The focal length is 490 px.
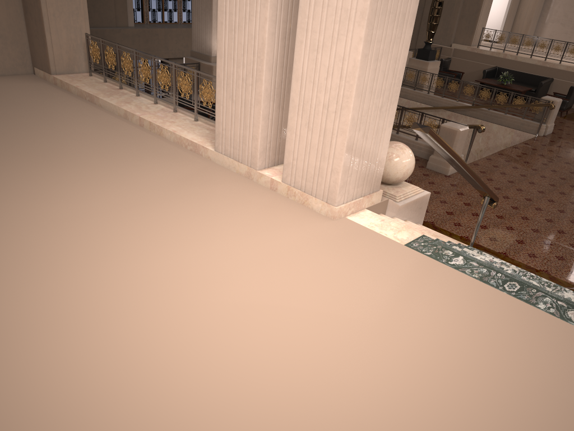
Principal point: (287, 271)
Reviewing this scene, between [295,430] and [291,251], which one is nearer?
[295,430]

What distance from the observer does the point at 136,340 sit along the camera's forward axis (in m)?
2.91

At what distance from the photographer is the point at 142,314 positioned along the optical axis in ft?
10.2

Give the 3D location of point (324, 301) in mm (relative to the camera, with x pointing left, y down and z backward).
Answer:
(-260, 201, -3439)

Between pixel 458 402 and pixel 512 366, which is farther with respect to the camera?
pixel 512 366

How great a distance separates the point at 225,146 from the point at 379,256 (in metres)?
2.25

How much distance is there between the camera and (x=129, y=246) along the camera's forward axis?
3.81m

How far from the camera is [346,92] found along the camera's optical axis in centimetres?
402

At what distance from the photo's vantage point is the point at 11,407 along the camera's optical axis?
2.41 metres

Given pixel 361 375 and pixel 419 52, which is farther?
pixel 419 52

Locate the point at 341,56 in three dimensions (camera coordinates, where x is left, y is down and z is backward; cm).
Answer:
(-44, -172, -394)

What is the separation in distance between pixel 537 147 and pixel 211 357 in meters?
10.6

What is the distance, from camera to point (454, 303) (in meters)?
3.57

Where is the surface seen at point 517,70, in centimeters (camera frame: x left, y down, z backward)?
(-744, -650, -1593)

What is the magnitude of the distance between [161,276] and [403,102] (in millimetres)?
12286

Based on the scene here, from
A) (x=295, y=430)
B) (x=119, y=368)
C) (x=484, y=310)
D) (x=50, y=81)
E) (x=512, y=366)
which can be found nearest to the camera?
(x=295, y=430)

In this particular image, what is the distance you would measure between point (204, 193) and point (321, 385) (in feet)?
8.70

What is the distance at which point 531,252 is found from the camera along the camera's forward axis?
6554mm

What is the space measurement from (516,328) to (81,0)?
7722 mm

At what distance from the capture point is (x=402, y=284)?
3.72 m

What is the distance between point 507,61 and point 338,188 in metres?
14.8

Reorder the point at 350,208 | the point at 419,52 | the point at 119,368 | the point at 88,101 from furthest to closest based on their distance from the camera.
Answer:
the point at 419,52 > the point at 88,101 > the point at 350,208 > the point at 119,368

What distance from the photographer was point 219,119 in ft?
17.2
